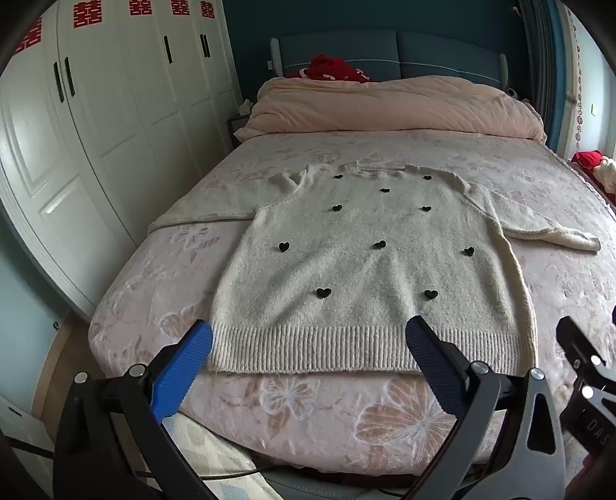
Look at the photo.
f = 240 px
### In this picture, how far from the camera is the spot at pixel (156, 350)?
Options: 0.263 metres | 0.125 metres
0.263 metres

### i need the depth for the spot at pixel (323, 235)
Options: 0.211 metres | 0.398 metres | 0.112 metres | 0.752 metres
0.398 metres

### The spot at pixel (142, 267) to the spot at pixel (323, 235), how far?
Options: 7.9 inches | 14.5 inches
14.5 inches

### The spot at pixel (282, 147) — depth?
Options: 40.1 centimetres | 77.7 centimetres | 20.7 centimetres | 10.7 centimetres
77.7 centimetres

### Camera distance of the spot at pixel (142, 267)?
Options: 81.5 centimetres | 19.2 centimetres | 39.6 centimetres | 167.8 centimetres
39.6 centimetres

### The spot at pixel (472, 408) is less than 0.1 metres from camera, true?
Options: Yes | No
Yes

